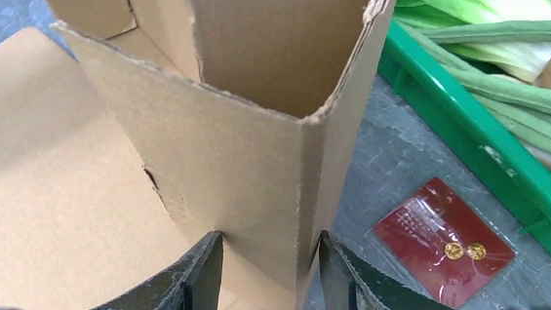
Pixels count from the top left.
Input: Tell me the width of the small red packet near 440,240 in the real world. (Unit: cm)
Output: Roughly 7 cm.
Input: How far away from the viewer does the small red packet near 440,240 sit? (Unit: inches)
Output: Roughly 10 in.
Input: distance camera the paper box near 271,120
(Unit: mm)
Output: Roughly 77 mm.
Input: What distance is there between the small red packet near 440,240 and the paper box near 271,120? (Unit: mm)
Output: Roughly 206 mm.
